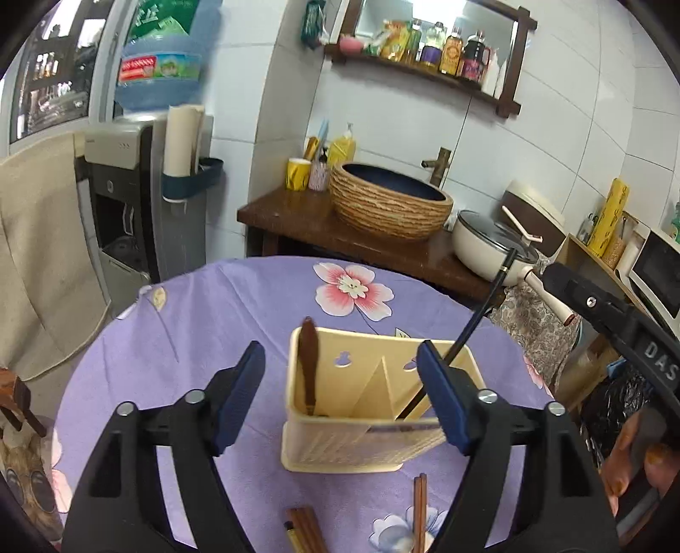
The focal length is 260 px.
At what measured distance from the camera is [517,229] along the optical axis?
2.158 feet

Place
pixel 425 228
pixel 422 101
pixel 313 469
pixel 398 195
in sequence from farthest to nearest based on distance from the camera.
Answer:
pixel 422 101, pixel 425 228, pixel 398 195, pixel 313 469

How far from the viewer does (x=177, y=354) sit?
0.275m

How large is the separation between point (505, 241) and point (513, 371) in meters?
0.377

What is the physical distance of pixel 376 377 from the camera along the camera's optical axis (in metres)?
0.202

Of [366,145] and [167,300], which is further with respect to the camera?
[366,145]

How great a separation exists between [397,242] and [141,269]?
0.741 meters

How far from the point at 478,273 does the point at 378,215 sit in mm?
315

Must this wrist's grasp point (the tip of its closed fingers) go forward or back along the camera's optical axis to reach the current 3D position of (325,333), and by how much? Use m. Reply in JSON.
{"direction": "forward", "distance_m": 0.048}

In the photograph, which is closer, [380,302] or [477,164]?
[380,302]

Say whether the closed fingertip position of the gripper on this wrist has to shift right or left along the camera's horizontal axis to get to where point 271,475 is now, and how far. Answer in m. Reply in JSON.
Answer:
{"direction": "left", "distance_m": 0.068}

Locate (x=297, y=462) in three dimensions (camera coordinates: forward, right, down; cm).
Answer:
(19.5, -4.0, 17.3)

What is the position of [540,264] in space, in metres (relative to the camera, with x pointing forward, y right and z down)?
(0.632, 0.617, -0.033)

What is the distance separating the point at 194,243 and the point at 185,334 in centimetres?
57.3

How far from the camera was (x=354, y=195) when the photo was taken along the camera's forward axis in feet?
2.110

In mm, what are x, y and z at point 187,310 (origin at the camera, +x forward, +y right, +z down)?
(334, -223, 52)

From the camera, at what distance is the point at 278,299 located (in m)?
0.404

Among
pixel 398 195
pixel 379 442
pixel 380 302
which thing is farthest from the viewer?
pixel 398 195

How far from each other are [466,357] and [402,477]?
16.2 cm

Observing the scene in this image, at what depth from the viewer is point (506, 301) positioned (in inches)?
25.12

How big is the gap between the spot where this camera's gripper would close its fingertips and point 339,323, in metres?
0.273

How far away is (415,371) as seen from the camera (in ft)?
0.681

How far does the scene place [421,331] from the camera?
426 millimetres

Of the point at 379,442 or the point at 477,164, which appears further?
the point at 477,164

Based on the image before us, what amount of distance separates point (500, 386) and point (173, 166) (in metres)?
0.783

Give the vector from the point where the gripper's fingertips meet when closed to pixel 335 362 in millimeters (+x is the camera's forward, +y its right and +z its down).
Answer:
(63, -4, 32)

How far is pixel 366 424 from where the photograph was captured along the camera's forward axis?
12.7cm
